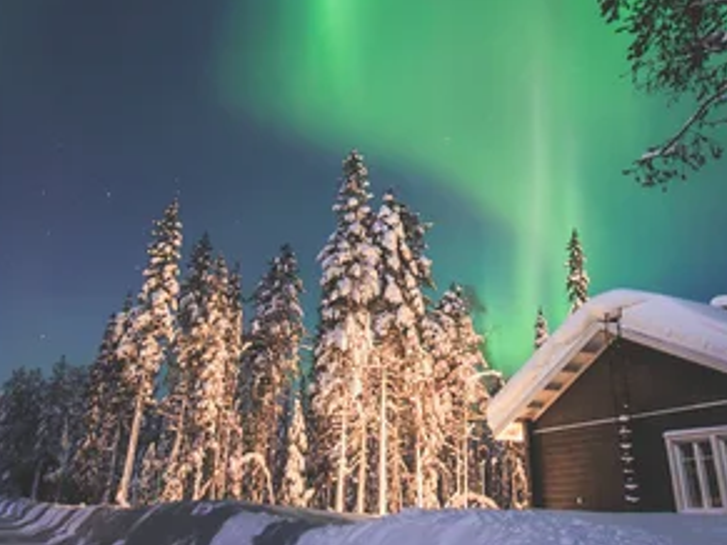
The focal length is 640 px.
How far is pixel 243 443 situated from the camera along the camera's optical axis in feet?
176

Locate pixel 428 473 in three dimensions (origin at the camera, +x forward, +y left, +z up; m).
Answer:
(39.02, -4.11, -11.52)

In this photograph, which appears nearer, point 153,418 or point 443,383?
point 443,383

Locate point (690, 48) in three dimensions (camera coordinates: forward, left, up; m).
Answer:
(10.59, -5.94, 4.04)

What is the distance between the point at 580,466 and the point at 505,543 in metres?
11.0

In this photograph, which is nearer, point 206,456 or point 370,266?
point 370,266

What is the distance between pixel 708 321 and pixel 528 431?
725 cm

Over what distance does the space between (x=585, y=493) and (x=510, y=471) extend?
149ft

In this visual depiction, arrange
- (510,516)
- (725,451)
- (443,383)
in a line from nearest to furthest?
(510,516)
(725,451)
(443,383)

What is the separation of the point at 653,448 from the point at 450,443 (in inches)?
1396

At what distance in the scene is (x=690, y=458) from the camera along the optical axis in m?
15.9

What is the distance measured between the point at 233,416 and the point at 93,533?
909 inches

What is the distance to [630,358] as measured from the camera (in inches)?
683

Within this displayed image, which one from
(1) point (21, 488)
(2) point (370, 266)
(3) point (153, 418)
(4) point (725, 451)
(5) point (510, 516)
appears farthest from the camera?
(1) point (21, 488)

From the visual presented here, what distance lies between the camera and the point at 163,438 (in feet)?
204

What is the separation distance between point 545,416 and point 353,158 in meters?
17.6

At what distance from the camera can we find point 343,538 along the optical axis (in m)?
12.1

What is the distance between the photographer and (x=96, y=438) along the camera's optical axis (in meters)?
61.1

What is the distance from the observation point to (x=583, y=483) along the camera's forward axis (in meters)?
18.3

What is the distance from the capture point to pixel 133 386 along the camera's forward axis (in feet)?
132

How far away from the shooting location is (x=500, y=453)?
195 ft

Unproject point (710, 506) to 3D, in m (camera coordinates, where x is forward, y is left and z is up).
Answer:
(15.20, -8.35, -5.50)

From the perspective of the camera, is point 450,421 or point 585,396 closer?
point 585,396
